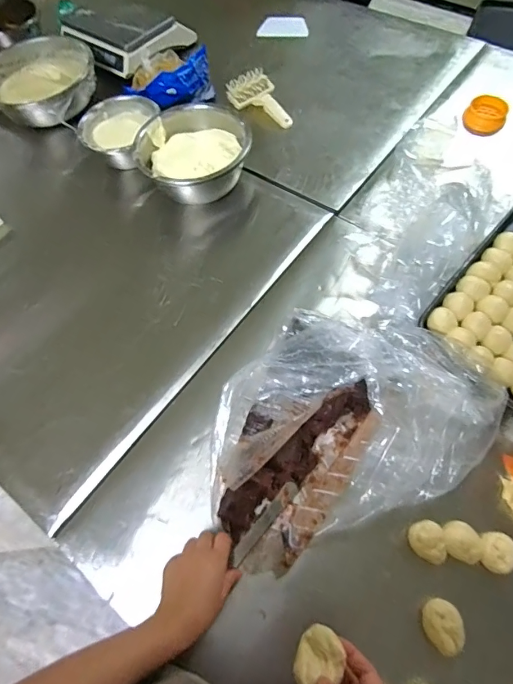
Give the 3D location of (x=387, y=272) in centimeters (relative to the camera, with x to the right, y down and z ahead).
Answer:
(24.9, -13.2, 77.9)

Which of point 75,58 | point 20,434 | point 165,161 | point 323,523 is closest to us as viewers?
point 323,523

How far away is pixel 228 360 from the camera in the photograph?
756 mm

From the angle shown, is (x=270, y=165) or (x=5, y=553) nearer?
(x=270, y=165)

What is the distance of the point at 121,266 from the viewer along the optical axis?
85.0cm

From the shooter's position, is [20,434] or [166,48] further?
[166,48]

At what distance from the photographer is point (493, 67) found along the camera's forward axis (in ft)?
3.705

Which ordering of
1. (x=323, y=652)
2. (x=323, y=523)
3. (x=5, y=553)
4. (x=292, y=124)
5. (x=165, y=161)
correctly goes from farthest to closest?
(x=5, y=553) → (x=292, y=124) → (x=165, y=161) → (x=323, y=523) → (x=323, y=652)

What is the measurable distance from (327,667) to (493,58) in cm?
147.0

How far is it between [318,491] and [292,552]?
0.092m

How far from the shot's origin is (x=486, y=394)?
2.003ft

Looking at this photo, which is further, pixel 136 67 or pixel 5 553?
pixel 5 553

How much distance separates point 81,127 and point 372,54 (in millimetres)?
838

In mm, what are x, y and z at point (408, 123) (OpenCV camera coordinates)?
(380, -546, 1025)

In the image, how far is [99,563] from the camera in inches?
23.82

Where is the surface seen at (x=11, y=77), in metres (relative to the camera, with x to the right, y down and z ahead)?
(-0.659, -0.711, 1.105)

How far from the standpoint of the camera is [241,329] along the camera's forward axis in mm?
787

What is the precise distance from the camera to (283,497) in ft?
2.026

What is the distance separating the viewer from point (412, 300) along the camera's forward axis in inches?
28.08

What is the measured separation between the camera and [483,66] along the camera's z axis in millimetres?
1125

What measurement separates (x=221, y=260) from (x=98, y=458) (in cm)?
45.9

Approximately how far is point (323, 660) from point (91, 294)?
2.344 ft

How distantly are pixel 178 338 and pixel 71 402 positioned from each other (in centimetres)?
22.1
